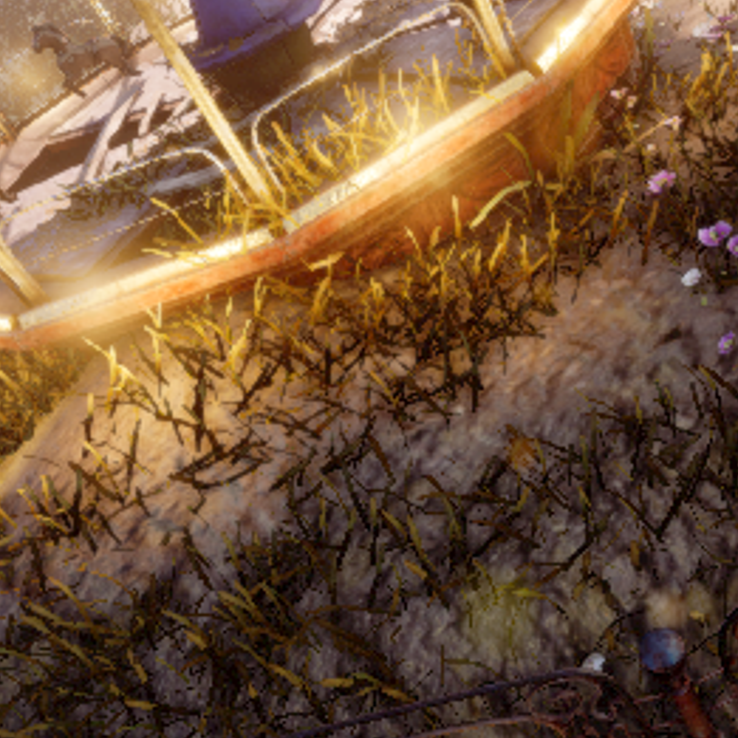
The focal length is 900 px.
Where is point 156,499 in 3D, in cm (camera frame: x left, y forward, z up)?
(114, 542, -73)

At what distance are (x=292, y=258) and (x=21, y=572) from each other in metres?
2.45

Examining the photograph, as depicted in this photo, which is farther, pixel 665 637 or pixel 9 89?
pixel 9 89

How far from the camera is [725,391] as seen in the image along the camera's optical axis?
4518 millimetres

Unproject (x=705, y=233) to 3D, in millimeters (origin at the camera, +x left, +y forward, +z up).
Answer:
(-1954, 4966, 790)

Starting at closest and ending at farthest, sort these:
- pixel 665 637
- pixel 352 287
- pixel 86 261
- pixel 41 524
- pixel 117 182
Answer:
pixel 665 637 < pixel 41 524 < pixel 352 287 < pixel 86 261 < pixel 117 182

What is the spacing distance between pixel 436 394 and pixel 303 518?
1.19 meters

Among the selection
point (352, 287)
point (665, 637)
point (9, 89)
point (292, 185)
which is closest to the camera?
point (665, 637)

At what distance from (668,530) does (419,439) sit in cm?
168

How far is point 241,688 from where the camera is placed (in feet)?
14.8

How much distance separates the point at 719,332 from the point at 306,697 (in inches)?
114

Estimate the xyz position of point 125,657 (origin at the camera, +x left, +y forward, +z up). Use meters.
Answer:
(1.16, 4.81, -1.43)

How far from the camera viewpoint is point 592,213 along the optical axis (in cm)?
605

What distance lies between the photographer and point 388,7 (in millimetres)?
9279

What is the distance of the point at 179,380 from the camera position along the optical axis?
6124 millimetres

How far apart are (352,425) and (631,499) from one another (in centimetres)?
188

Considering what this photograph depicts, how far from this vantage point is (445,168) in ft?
20.5

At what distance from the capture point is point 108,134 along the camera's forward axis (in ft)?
32.8

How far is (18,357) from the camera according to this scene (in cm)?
819

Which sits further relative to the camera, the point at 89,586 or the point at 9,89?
the point at 9,89

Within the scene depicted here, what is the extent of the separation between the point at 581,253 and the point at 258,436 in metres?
2.31

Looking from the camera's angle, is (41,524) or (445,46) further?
(445,46)

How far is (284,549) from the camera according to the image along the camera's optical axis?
15.8 feet
